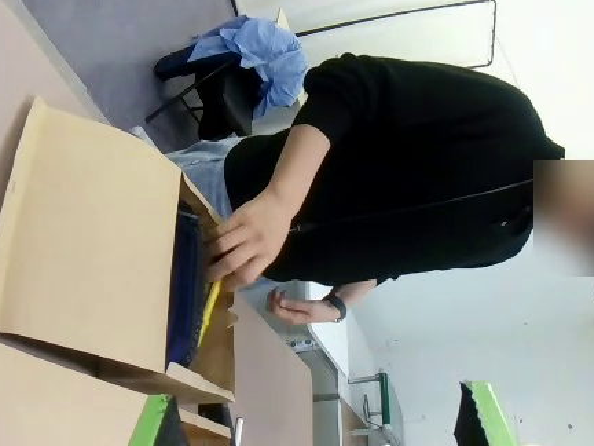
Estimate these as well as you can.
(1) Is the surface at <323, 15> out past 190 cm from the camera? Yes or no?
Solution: yes
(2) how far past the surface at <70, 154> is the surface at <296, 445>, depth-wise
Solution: Close to 61.4 cm.
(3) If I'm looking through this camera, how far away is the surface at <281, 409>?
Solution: 102.5 cm from the camera.
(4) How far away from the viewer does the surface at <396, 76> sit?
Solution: Close to 77.1 cm.
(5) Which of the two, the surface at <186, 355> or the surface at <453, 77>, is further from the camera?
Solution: The surface at <453, 77>, I'd say.
